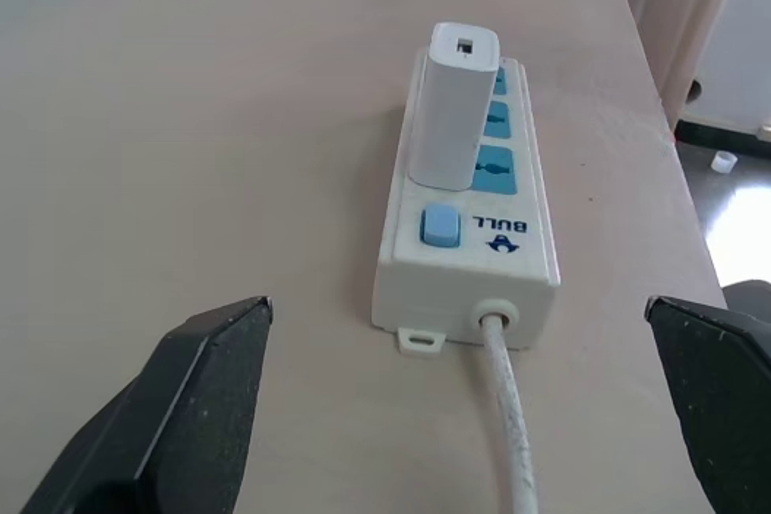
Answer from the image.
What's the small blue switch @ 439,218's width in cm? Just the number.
1.2
